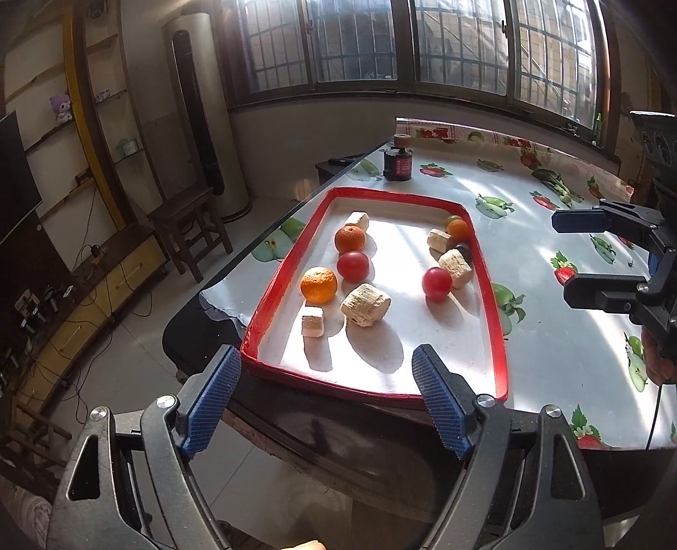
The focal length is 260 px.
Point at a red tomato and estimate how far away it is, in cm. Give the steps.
Position in the image: (353, 264)
Edges: (336, 266), (369, 266)
Span in the image = 369 - 336 = 33 px
Actual span: about 3.3 cm
Depth = focal length * actual span / span in the image = 260 * 3.3 / 33 = 26.0 cm
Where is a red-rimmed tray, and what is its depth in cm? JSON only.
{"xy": [358, 363], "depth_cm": 20.1}
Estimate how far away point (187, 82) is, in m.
1.200
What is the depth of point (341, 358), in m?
0.205
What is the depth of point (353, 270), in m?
0.256
